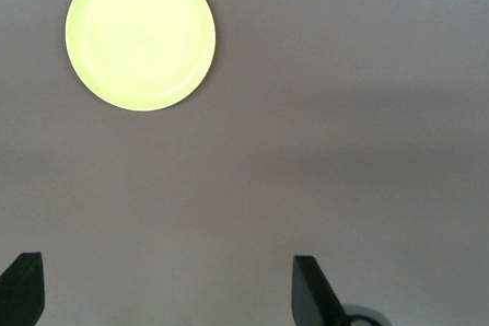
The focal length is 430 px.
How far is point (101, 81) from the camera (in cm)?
54.5
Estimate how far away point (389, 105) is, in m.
0.555
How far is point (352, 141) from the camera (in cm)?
56.8
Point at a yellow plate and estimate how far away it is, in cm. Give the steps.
Position in the image: (140, 27)
Edge pixels: (66, 35), (214, 35)
Size in pixels = 214 - 66 = 148 px
Physical size ≈ 18.4 cm
Distance = focal length × physical size / size in pixels = 430 × 18.4 / 148 = 53.5 cm
